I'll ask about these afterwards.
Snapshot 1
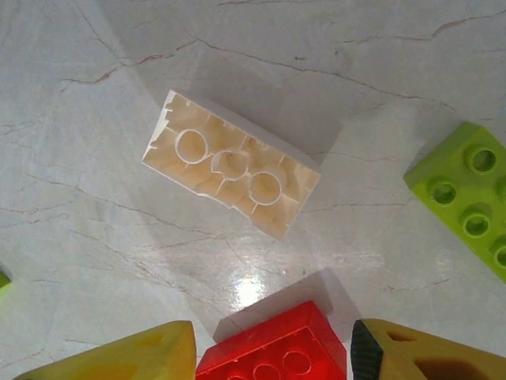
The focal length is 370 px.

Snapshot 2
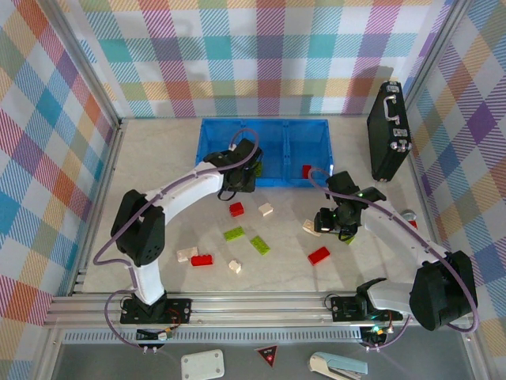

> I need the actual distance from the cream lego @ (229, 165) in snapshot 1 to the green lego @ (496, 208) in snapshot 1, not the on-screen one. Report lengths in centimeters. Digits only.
9.7
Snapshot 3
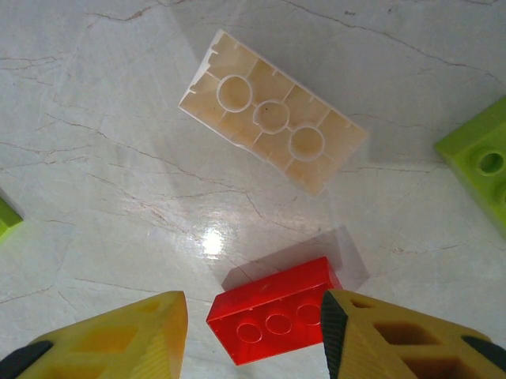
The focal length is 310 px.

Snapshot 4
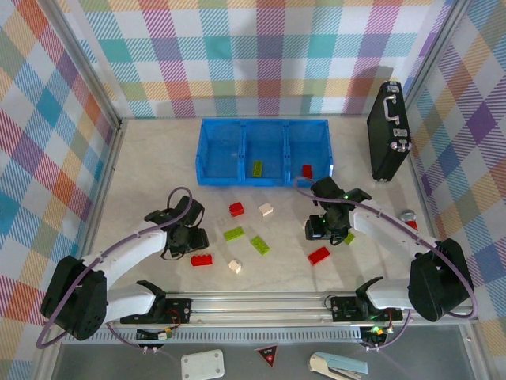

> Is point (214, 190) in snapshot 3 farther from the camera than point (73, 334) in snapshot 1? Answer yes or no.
no
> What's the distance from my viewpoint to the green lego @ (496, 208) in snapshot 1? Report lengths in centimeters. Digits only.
12.5
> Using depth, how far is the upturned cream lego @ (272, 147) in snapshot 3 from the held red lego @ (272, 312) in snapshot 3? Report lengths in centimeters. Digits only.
7.7
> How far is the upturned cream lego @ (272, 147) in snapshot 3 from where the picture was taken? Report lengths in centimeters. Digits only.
12.2
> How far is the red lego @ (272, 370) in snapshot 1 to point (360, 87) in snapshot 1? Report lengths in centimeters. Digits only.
12.6
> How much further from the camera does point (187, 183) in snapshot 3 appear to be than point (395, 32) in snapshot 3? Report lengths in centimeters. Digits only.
3.6
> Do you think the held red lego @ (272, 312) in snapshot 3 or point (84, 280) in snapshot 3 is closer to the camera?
held red lego @ (272, 312) in snapshot 3
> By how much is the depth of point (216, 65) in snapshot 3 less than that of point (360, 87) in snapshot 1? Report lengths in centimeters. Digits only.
3.3
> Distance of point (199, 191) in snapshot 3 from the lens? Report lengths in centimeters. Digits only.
15.3
